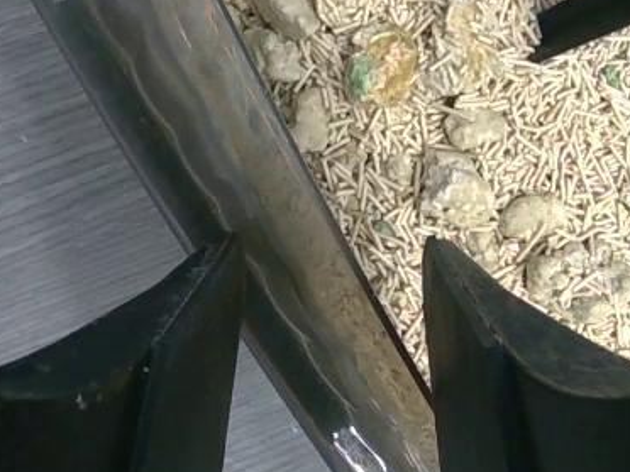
Input: So how far away from us is the point at <151, 153> in this picture? No need to be exact.
Output: Its depth is about 14 cm.
Input: Give the depth of the point at <204, 12> relative to the camera. No need to be exact.
Output: About 11 cm from the camera.
Input: Tell me which of the point at <200, 0> and the point at <593, 66> is more distant from the lens.
Output: The point at <593, 66> is deeper.
Input: The point at <375, 279> from the point at <593, 66>, distance? No need to be exact.
Output: Straight line: 10 cm.
Input: How far from the camera would you say the point at <439, 410> is? No need to be exact.
Output: Maybe 12 cm.
Input: Find the distance between the point at <375, 279> and the camera. No need to be exact.
Output: Roughly 19 cm from the viewpoint.
